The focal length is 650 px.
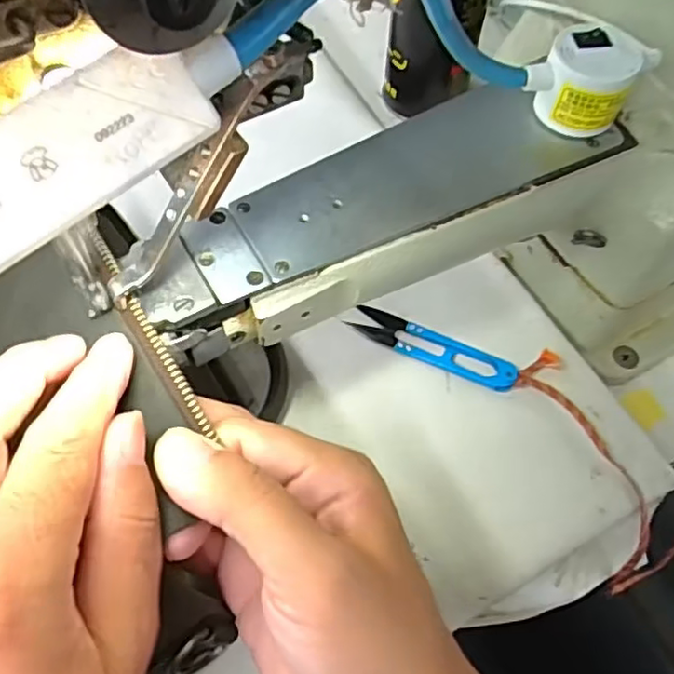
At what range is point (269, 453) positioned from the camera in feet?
0.72

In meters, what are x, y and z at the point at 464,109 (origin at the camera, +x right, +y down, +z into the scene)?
(0.056, -0.100, 0.286)

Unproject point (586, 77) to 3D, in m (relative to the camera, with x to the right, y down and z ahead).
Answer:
(0.100, -0.104, 0.262)

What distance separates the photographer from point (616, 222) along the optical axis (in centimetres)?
31.7

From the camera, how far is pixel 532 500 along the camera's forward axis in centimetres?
34.0

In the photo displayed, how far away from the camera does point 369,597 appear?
189mm

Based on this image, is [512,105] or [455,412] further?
[455,412]

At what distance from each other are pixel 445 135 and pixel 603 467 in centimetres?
19.4

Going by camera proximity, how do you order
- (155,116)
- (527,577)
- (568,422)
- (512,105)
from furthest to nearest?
(568,422) > (527,577) > (512,105) > (155,116)

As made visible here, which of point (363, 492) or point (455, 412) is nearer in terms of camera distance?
point (363, 492)

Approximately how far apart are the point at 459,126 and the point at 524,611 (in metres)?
0.26

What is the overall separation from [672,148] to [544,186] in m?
0.06

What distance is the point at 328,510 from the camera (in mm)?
217

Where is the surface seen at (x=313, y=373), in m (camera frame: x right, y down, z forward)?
(-0.014, 0.021, 0.377)

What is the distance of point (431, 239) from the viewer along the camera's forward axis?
265 mm

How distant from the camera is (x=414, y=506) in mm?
341

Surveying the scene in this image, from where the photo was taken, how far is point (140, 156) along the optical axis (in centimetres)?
13.4

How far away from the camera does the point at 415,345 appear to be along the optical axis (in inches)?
15.03

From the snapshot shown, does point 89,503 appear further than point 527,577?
No

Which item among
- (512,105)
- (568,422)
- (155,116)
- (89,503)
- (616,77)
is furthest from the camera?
(568,422)

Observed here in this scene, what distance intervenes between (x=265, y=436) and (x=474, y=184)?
0.14 meters

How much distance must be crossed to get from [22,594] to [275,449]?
88mm

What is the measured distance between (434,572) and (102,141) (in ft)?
0.88
